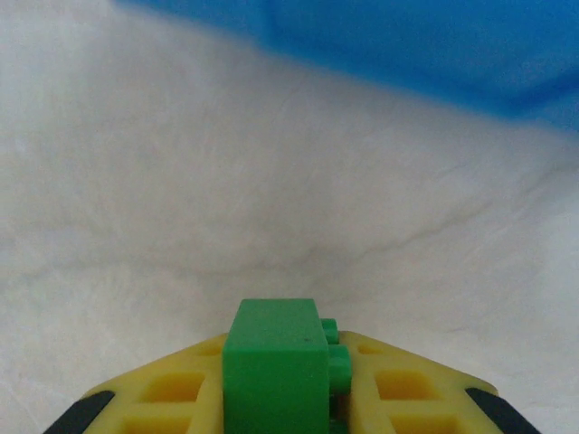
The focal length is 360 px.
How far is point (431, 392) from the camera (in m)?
0.065
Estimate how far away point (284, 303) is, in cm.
9.4
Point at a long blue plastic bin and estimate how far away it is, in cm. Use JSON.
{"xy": [501, 58], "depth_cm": 11.6}
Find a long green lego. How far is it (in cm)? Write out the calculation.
Pixel: (286, 362)
Opposite edges: (223, 366), (350, 366)
Span in pixels = 350 - 223 = 127 px
Actual span ≈ 2.4 cm
Distance = focal length * actual span / span in pixels = 360 * 2.4 / 127 = 6.8 cm
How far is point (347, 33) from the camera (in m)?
0.115
